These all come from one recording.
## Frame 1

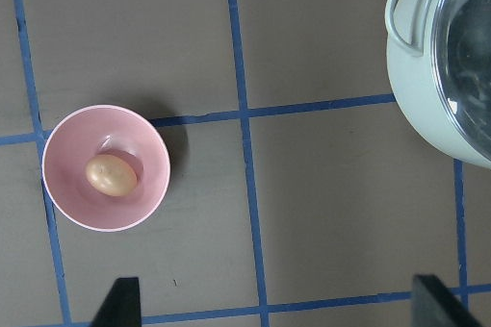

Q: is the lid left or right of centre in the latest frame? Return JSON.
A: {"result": "right"}
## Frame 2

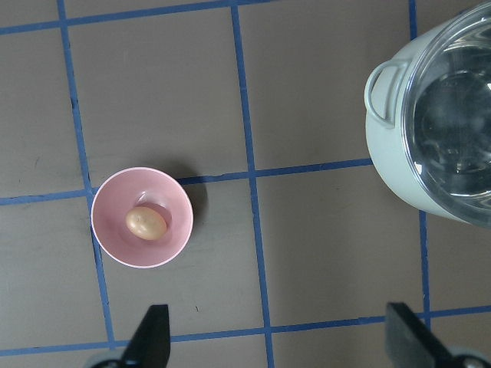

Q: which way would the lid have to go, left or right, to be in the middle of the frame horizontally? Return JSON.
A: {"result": "left"}
